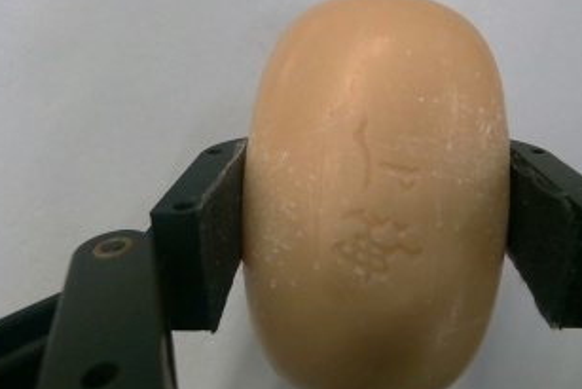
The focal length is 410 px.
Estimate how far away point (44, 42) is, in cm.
14.3
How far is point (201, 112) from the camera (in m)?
0.141
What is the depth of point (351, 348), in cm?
8.2
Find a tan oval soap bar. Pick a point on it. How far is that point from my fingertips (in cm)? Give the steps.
Where the fingertips would meet: pixel (363, 160), depth ≈ 10.8 cm
Tan oval soap bar: pixel (376, 167), depth ≈ 7.9 cm
Ahead = object depth − fingertip depth = 7.9 − 10.8 = -2.9 cm
Right of the fingertips ≈ 0.1 cm
Down from the fingertips ≈ 0.3 cm
Total distance = √(ahead² + right² + down²) = √((-2.9)² + 0.1² + 0.3²) = 2.9 cm
